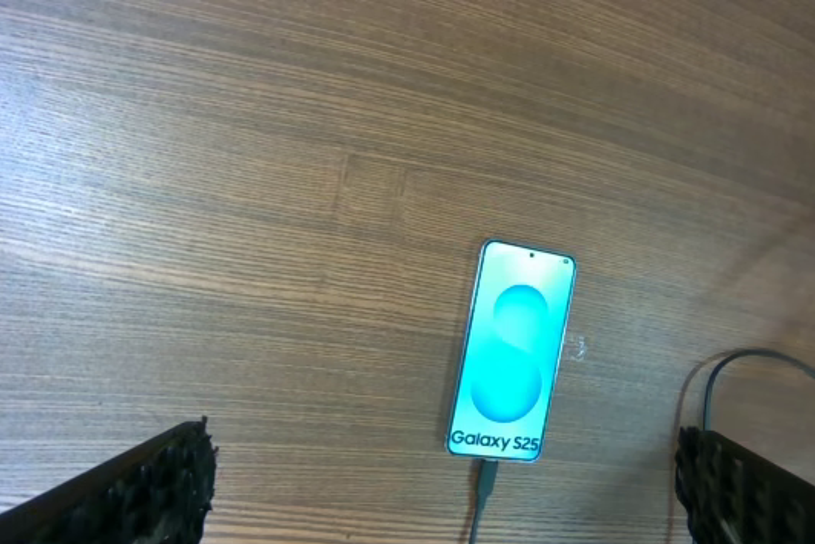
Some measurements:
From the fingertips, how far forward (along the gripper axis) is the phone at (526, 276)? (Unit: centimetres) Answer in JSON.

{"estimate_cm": 23.5}

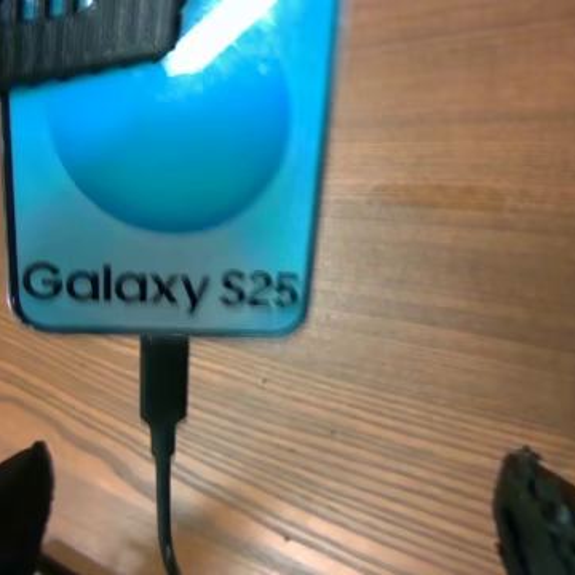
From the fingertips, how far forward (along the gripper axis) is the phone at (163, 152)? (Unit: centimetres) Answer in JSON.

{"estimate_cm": 3.9}

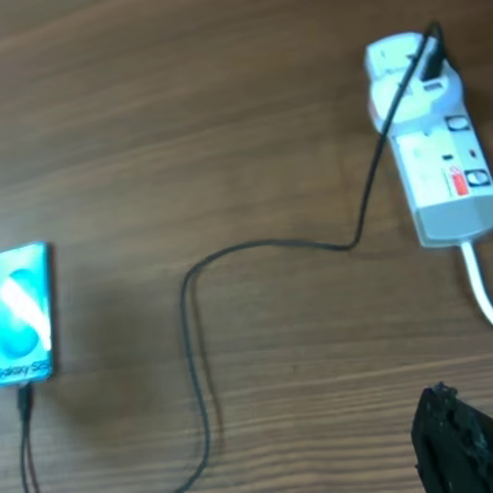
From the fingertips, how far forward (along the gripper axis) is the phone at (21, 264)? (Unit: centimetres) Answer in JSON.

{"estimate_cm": 35.9}

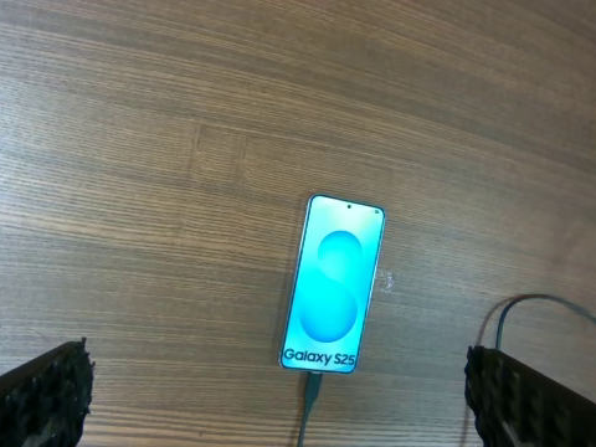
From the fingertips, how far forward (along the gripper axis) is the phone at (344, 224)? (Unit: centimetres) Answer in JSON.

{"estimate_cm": 23.5}

